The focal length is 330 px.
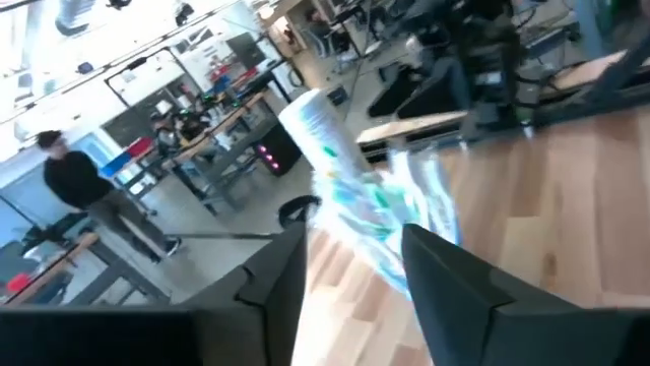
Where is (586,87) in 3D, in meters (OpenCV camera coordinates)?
(0.385, -0.145, 0.482)

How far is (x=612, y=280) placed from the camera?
0.979 ft

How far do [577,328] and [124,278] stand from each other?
3.493 m

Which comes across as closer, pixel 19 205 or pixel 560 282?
pixel 560 282

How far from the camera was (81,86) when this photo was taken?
14.555ft

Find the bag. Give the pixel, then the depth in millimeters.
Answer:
[395,220], 314 millimeters

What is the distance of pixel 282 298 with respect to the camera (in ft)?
0.235

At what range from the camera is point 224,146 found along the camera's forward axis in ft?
13.060

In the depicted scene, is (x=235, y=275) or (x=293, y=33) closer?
(x=235, y=275)

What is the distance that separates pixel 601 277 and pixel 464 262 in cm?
33.0

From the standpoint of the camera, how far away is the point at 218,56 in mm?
4876

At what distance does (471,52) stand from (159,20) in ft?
17.967

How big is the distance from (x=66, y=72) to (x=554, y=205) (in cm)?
579.1

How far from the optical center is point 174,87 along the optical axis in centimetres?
452.4

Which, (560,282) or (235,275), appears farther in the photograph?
(560,282)

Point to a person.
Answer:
(87, 188)

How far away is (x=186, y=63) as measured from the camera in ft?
15.563

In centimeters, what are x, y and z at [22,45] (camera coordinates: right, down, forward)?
(-393.5, -181.9, 422.0)

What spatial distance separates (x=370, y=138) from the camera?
84.3cm
